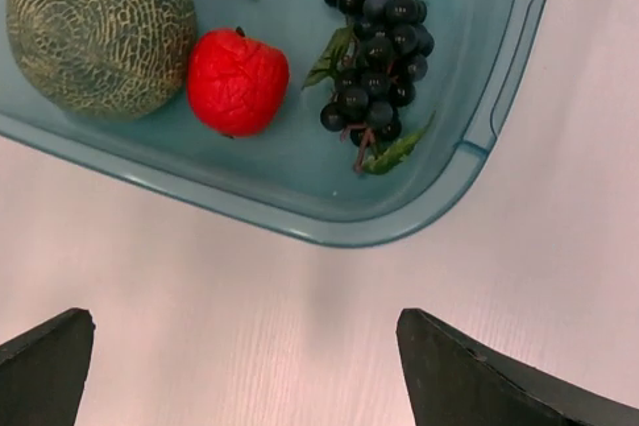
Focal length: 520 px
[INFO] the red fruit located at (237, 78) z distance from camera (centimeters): 31
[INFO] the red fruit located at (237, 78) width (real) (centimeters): 6
